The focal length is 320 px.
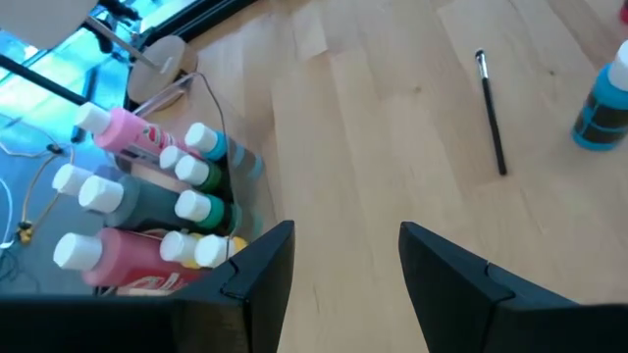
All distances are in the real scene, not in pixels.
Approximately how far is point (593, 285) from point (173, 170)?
0.381 metres

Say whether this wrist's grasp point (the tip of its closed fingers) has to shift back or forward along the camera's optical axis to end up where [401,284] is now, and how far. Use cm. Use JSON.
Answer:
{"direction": "forward", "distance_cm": 17.8}

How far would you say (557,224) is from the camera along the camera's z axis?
0.827 feet

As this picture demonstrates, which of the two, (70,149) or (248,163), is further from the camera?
(70,149)

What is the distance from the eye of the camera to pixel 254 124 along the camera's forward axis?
0.445 m

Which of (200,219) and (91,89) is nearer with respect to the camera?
(200,219)

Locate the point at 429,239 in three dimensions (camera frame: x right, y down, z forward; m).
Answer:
(0.032, 0.017, 0.089)

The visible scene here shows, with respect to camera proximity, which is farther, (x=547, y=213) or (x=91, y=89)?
(x=91, y=89)

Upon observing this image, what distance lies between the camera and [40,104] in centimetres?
292.7

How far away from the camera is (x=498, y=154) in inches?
11.29

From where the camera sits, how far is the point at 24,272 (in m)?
2.106

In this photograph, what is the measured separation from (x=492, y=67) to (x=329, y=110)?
7.15 inches

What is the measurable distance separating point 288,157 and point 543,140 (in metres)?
0.263

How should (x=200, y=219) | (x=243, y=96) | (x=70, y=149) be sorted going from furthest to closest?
(x=70, y=149)
(x=243, y=96)
(x=200, y=219)

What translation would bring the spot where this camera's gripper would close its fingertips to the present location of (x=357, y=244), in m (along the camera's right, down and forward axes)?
(0.031, 0.046, 0.210)

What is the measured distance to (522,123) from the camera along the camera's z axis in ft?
0.954

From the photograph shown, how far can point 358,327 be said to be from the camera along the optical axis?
0.955 ft

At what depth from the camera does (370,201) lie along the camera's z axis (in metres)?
0.329

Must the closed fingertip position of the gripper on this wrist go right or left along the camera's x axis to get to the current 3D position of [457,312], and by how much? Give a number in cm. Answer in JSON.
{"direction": "right", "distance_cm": 2.1}

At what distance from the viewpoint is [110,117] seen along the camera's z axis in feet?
1.107

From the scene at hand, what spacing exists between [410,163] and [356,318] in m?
0.160

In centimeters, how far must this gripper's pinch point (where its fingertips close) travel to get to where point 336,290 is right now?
22.3

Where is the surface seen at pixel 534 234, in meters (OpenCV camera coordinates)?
(0.177, 0.045, 0.257)

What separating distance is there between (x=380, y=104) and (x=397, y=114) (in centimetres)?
2.6

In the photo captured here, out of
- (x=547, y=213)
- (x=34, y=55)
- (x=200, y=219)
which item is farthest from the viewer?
(x=34, y=55)

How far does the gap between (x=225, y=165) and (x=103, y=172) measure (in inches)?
4.69

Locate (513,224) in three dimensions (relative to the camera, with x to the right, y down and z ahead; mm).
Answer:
(166, 37, 266)
